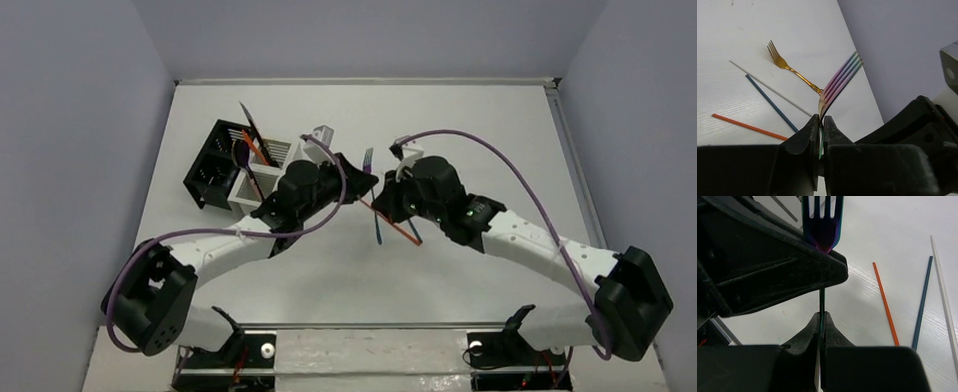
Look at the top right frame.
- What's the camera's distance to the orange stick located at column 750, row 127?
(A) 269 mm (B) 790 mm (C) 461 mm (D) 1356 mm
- (A) 269 mm
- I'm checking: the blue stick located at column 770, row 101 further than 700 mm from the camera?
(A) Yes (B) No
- (B) No
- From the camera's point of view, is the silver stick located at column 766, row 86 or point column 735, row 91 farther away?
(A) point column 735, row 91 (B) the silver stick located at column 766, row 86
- (B) the silver stick located at column 766, row 86
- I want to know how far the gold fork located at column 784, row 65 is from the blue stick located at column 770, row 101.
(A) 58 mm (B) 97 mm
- (B) 97 mm
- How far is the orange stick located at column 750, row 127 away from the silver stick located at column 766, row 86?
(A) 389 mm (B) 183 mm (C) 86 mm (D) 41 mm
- (C) 86 mm
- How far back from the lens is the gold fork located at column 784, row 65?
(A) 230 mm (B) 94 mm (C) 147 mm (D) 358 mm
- (D) 358 mm
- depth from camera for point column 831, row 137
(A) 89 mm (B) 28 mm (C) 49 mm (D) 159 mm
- (A) 89 mm
